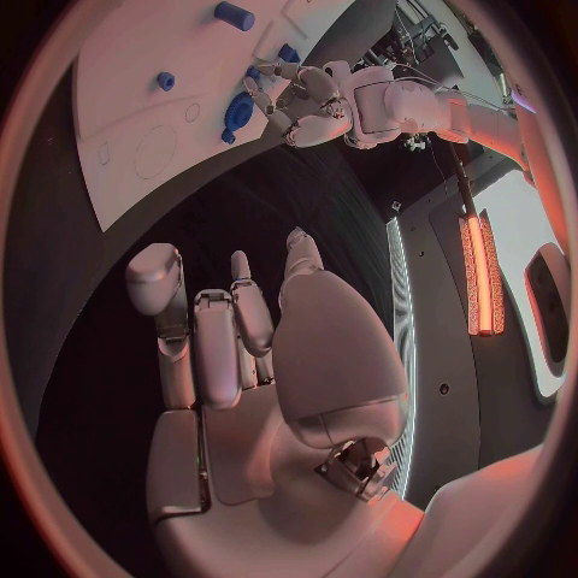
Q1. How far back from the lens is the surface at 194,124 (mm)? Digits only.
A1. 151

